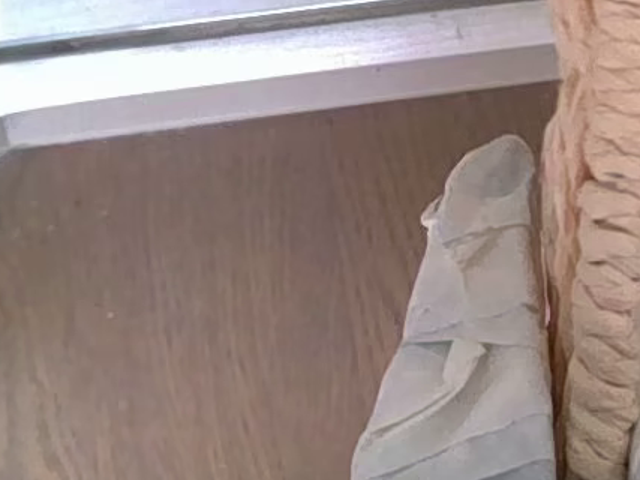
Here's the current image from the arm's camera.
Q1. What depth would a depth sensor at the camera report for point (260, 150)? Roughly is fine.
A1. 0.48 meters

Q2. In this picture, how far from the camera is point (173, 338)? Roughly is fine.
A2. 0.50 meters

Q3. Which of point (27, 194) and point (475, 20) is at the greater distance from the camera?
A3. Point (27, 194)

